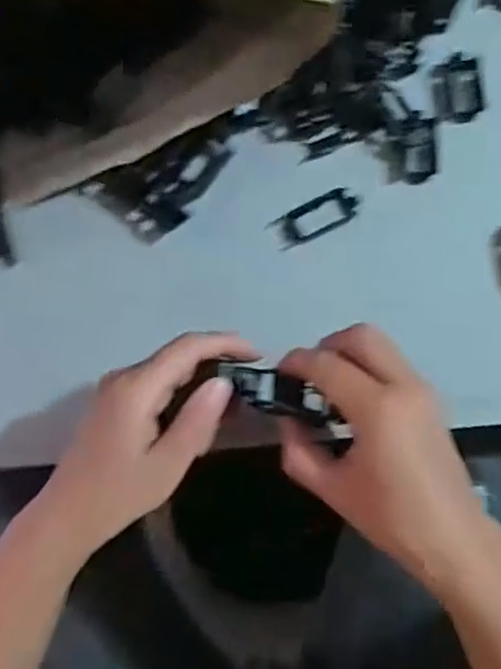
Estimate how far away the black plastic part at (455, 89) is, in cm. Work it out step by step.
Edges: (458, 53), (458, 124)
Physical size ≈ 4.8 cm
Apparent size = 124 − 53 = 71 px
Focal length ≈ 630 px
Depth = focal length × physical size / apparent size = 630 × 4.8 / 71 = 42.6 cm
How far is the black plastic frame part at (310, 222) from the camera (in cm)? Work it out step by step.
Edges: (278, 237), (359, 197)
Physical size ≈ 5.9 cm
Apparent size = √((359 − 278)² + (237 − 197)²) = 90 px
Depth = focal length × physical size / apparent size = 630 × 5.9 / 90 = 41.3 cm
